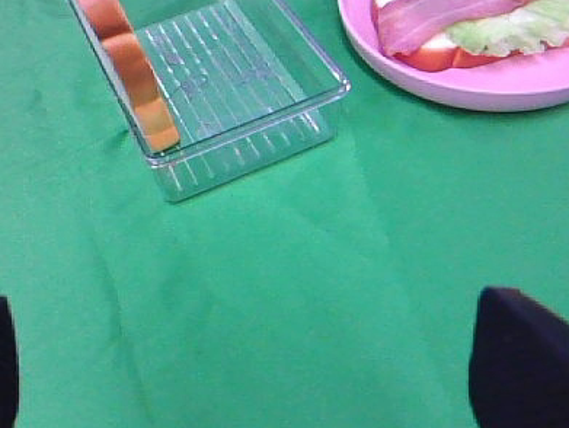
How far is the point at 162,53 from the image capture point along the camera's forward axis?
0.526 metres

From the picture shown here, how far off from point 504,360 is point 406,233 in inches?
12.44

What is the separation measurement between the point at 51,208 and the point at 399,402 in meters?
0.236

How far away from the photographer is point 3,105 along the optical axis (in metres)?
0.501

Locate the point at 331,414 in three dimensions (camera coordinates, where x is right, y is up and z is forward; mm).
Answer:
(22, -98, 366)

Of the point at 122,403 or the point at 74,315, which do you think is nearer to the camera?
the point at 122,403

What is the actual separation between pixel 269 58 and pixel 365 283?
19.4cm

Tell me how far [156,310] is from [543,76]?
0.299 metres

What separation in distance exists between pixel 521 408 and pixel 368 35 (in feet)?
1.412

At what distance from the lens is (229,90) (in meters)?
0.499

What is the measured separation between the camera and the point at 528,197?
43.8 centimetres

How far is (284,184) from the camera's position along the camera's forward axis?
45.0cm

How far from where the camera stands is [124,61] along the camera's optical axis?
0.400 m

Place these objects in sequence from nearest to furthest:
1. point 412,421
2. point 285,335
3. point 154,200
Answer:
point 412,421 → point 285,335 → point 154,200

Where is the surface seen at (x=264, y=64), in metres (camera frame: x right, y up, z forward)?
(-0.015, 0.108, 0.513)

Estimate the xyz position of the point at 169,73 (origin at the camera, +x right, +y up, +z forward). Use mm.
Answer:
(-84, 102, 513)

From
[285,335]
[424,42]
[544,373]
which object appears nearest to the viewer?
[544,373]

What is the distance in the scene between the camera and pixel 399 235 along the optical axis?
16.74 inches

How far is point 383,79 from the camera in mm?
500

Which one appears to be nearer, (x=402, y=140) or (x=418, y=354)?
(x=418, y=354)

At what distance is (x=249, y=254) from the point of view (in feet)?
1.380

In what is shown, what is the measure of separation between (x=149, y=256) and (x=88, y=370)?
73 mm
